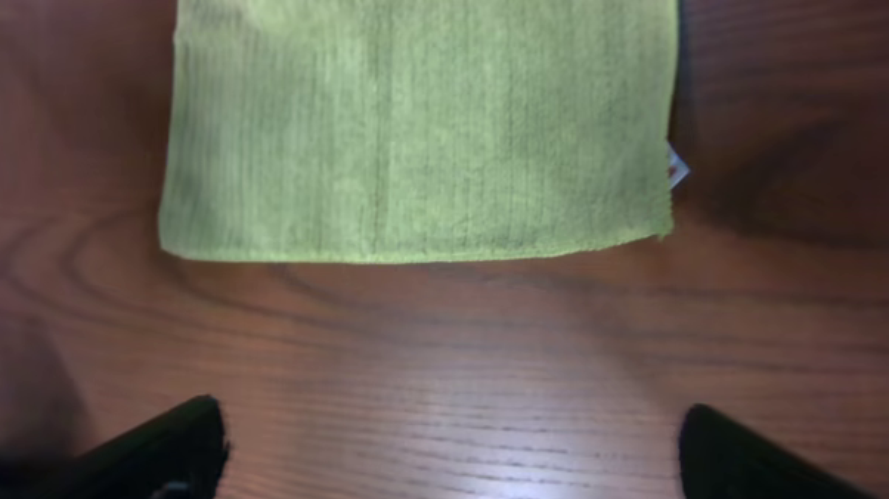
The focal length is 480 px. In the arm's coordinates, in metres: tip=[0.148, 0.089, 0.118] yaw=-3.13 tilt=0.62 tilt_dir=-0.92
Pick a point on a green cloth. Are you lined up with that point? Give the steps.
Green cloth: at (403, 130)
Where the gripper would land if lowered straight down: (562, 357)
Offset right in the image ≈ -0.081 m
Offset up in the image ≈ 0.113 m
Image right, in the arm's axes = (cos(yaw), sin(yaw)) = (cos(-3.13), sin(-3.13)) = (-1.000, -0.012)
Image up, in the arm's axes = (-sin(yaw), cos(yaw)) = (0.012, -1.000)
Move = offset right × image right + offset up × image up = -0.081 × (-1.000, -0.012) + 0.113 × (0.012, -1.000) = (0.082, -0.112) m
Goal = tip + move = (0.148, 0.089) + (0.082, -0.112) = (0.230, -0.023) m
Length of the move = √(0.082² + (-0.112)²) = 0.139 m
Lined up (within 0.02 m)? 0.139 ≥ 0.02, so no
